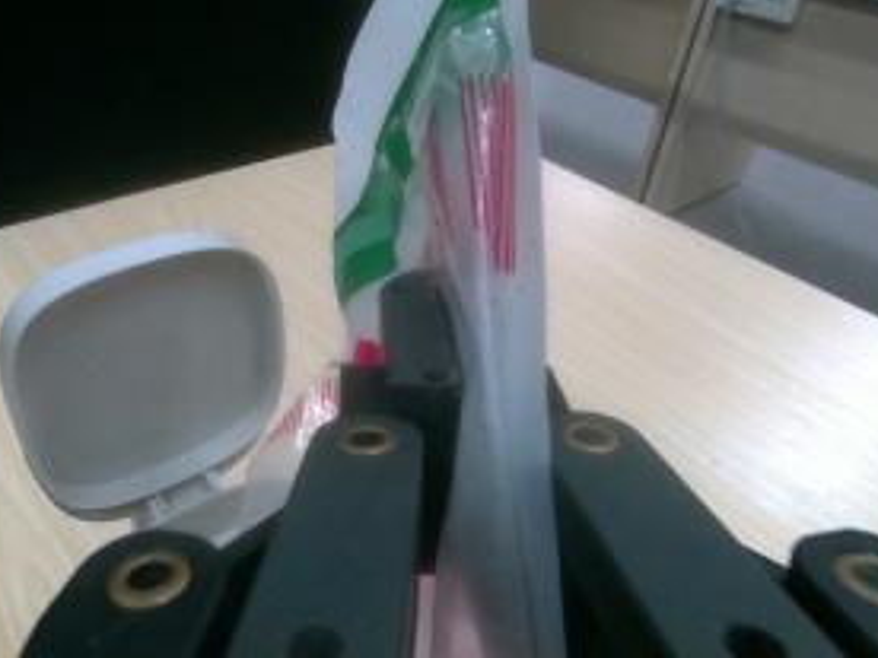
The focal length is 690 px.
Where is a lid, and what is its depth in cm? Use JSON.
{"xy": [135, 373], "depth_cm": 18.2}
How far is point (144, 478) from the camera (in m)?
0.20
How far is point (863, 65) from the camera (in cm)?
138.7
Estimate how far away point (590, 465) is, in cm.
6.8
